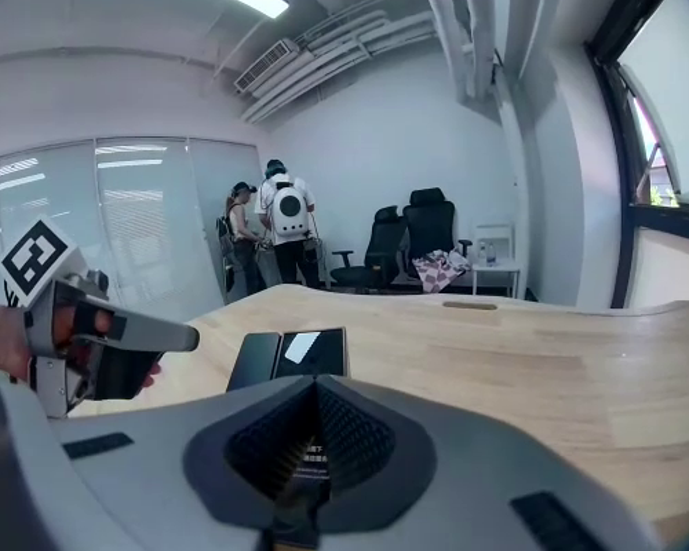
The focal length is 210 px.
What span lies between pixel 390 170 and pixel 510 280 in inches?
68.32

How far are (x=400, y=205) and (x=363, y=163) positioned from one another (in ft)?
2.284

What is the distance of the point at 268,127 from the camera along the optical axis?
9.429ft

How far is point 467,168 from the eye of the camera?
6.104 feet

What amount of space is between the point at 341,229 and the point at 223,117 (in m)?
2.394

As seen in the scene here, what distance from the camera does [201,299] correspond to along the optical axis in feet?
7.294

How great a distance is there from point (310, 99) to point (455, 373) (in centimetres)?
346.0

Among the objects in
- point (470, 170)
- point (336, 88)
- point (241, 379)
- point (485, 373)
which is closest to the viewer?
point (241, 379)

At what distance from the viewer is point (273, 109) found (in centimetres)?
236.9

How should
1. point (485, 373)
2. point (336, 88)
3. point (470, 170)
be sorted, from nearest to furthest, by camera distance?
point (485, 373) → point (470, 170) → point (336, 88)

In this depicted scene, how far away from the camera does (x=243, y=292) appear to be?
2.724 metres

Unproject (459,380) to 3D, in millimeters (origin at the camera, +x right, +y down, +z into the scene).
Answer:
(153, 136, 244)

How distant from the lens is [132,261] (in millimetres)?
1546

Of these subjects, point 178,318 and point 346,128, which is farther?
point 346,128

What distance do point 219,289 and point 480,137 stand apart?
3.466 meters

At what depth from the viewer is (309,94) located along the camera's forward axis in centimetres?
241.7

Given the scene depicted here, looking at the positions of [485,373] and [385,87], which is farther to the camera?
[385,87]

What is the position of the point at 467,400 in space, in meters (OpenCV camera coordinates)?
(0.150, 0.146, 0.213)

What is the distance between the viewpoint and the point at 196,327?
510 millimetres

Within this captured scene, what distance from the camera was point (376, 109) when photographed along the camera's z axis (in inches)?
82.26

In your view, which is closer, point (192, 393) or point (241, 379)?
point (241, 379)

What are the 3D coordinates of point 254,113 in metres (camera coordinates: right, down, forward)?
(-1.244, -2.378, 2.401)

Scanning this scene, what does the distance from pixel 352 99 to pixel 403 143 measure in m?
0.921
